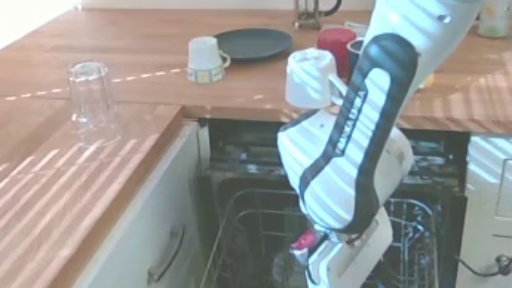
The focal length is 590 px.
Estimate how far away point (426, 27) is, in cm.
61.2
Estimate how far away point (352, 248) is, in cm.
83.4
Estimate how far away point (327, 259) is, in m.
0.787
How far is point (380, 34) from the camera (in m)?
0.630
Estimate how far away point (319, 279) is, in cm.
78.2
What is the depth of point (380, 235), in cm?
88.8
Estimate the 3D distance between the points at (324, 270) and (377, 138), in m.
0.235
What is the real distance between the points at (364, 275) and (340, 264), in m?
0.055
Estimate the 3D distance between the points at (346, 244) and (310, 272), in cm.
7.6
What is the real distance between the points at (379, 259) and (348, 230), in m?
0.221
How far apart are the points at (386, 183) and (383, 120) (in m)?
0.109
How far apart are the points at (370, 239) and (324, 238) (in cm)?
9.6
